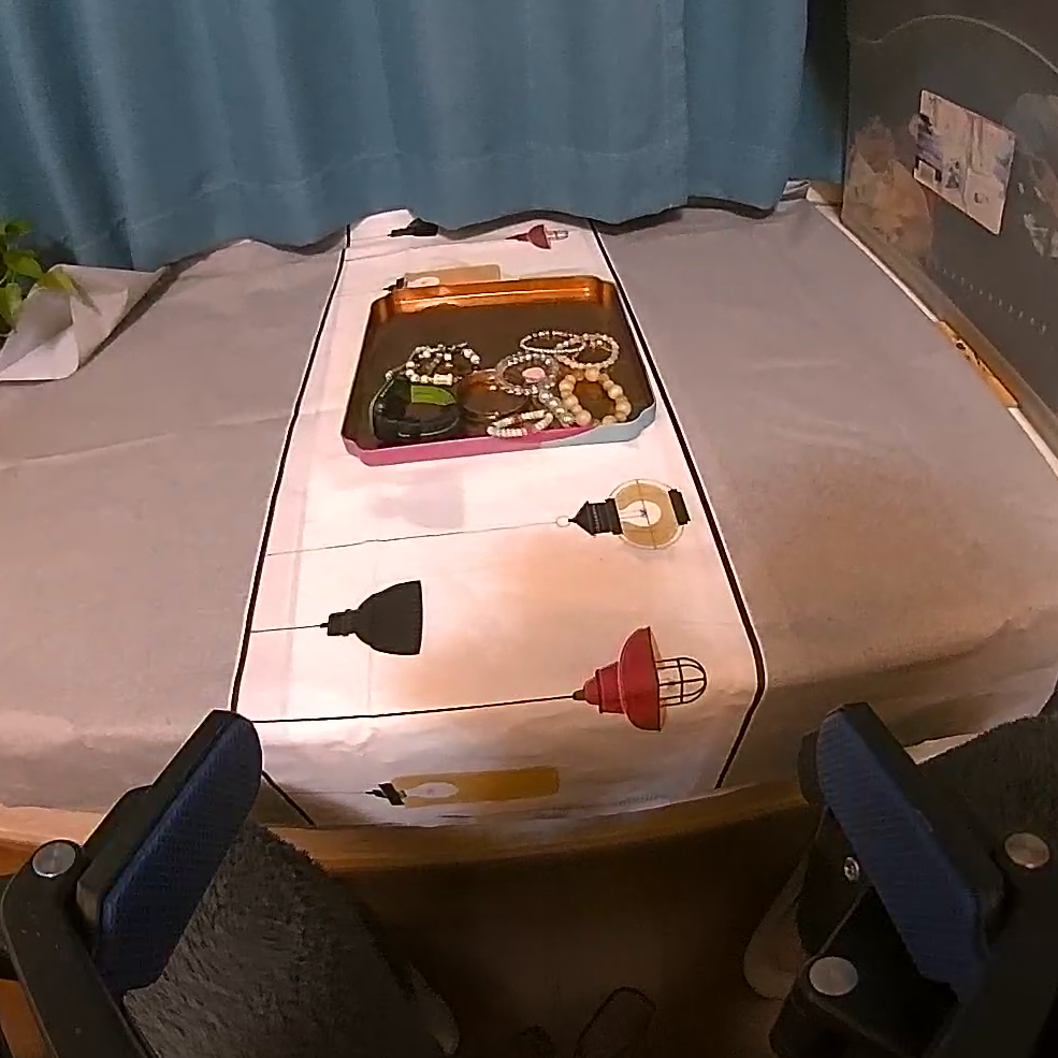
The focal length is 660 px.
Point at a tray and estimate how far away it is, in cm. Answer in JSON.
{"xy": [490, 298], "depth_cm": 67.8}
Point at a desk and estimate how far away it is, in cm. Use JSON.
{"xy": [844, 459], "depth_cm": 49.0}
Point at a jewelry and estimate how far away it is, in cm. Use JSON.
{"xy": [533, 389], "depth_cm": 55.6}
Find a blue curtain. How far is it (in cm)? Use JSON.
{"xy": [329, 8], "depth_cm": 57.9}
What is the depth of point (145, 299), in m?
0.782
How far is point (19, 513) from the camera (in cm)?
50.9
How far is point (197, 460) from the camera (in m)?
0.536
